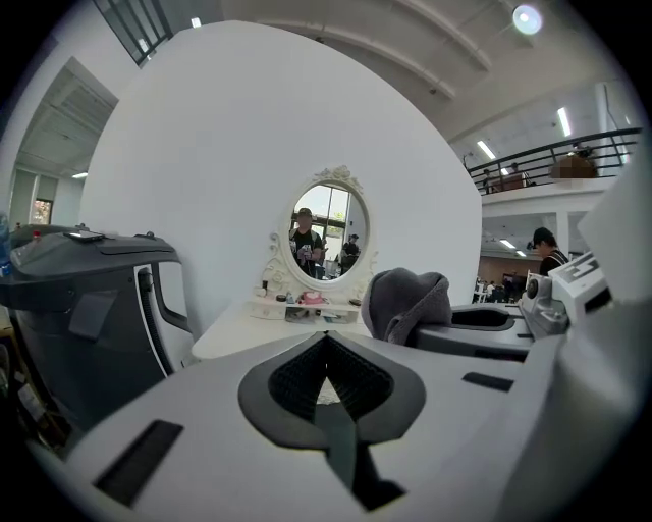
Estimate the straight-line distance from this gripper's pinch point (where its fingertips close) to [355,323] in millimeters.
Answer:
763

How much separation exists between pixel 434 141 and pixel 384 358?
1687 millimetres

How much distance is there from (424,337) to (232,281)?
884 millimetres

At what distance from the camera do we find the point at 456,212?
1.08m

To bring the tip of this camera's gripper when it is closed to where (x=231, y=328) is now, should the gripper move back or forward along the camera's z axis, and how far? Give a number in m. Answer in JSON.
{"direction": "forward", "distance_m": 0.423}

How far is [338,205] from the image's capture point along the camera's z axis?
84.7 centimetres

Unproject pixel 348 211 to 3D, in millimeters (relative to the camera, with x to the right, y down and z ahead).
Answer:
(141, -280, 864)

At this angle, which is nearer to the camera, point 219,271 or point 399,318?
point 399,318

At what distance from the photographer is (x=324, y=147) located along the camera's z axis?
30.13 inches

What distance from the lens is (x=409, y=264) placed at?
97.1 centimetres

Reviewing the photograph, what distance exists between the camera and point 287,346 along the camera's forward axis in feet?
0.28

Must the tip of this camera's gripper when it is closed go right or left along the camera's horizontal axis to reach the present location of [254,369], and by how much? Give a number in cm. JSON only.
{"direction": "left", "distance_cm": 4.1}

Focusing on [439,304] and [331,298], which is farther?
[331,298]

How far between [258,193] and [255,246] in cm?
28.4

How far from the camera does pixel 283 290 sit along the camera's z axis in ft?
2.60

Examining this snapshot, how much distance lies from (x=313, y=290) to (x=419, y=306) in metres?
0.74

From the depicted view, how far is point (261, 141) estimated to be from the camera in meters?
0.70

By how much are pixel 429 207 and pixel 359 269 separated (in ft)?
2.40

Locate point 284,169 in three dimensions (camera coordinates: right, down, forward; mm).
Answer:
(-215, -486, 748)

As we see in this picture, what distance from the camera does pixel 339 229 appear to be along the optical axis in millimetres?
866

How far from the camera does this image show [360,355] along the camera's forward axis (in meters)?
0.07

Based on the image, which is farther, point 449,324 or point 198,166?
point 198,166

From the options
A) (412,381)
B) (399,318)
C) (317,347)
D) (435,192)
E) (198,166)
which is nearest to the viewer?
(412,381)

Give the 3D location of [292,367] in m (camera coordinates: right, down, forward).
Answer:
(-0.017, 0.057, 0.070)

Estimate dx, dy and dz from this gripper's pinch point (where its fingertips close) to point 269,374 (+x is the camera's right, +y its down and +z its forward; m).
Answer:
(-0.032, -0.002, -0.053)

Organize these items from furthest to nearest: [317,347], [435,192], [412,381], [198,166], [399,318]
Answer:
[435,192] → [198,166] → [399,318] → [317,347] → [412,381]

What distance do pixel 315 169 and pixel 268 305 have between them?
29.24 inches
